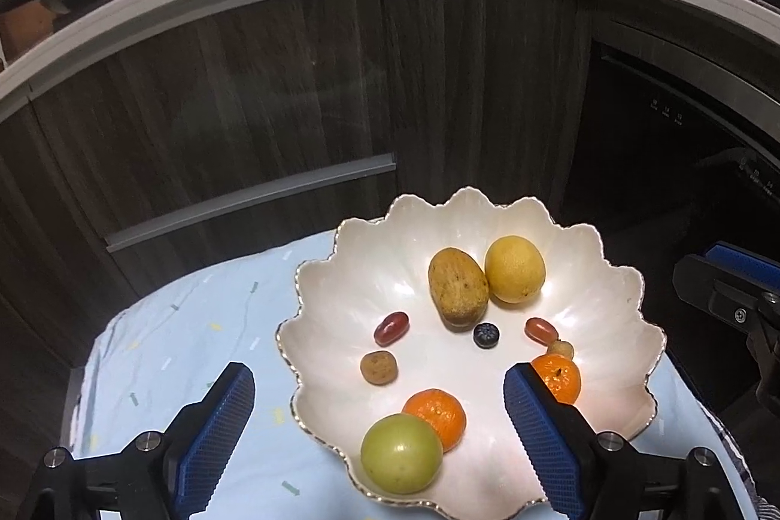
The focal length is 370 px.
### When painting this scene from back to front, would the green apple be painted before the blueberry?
no

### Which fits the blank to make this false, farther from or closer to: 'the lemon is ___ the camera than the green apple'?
closer to

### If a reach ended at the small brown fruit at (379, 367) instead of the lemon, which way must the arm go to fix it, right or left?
right

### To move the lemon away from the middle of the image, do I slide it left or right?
right

